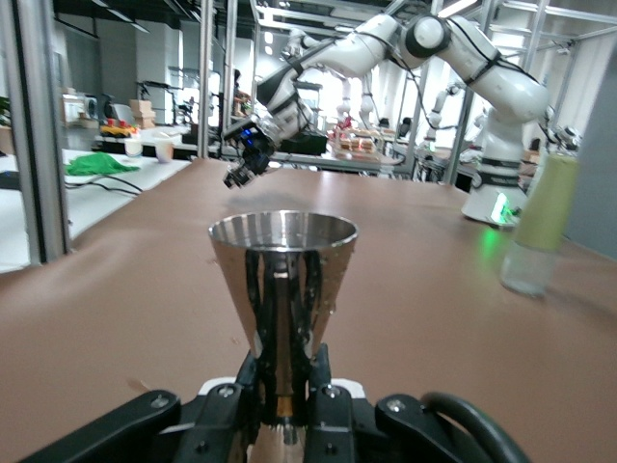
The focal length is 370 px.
which is deeper the spot at pixel (162, 181) or the spot at pixel (408, 406) The spot at pixel (162, 181).
what depth is the spot at pixel (292, 223) at
No need to be exact. 6 inches.
how far apart the spot at pixel (97, 270) and the polished metal cone cup at (281, 281)
No need to be exact. 21 inches.
Depth of the polished metal cone cup at (281, 281) from the viewer? No need to be exact. 4 inches.
I need the depth offset of the spot at pixel (110, 406) relative to the spot at pixel (324, 399), please. No need to be exact. 8 inches.
I'd like the distance from the camera to the spot at pixel (97, 270). No need to be exact. 21 inches.
